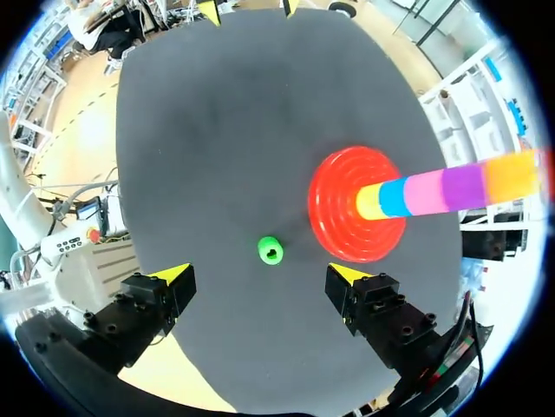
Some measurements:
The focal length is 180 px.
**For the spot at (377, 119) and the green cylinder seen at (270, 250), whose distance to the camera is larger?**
spot at (377, 119)

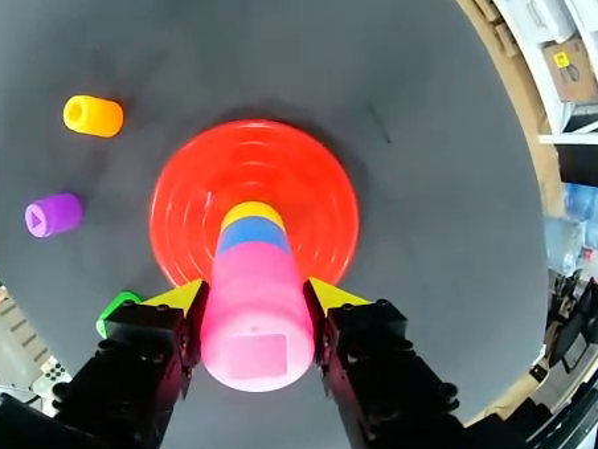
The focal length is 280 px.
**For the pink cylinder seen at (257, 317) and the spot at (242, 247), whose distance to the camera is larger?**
spot at (242, 247)

